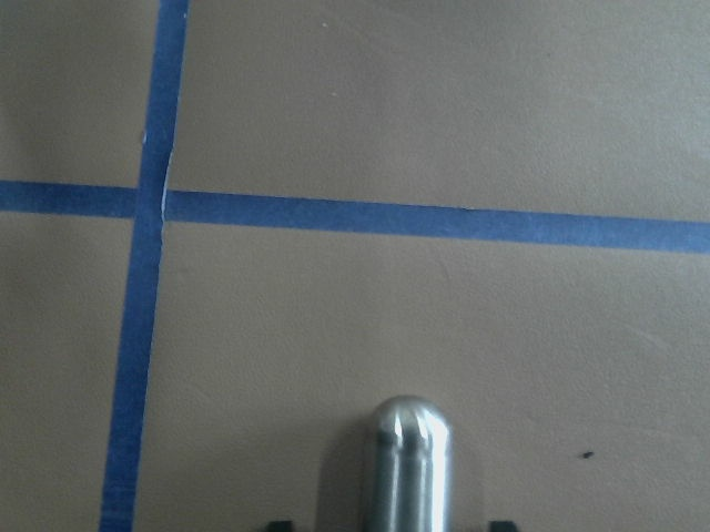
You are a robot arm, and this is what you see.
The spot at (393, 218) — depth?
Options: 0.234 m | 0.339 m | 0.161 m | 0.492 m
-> 0.161 m
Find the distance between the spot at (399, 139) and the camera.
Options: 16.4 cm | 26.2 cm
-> 16.4 cm
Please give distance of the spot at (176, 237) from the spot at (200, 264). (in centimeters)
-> 1.1 cm
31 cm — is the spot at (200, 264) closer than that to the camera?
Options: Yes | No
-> Yes
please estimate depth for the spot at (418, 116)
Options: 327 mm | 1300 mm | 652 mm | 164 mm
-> 164 mm
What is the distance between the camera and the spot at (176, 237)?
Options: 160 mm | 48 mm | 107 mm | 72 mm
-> 160 mm
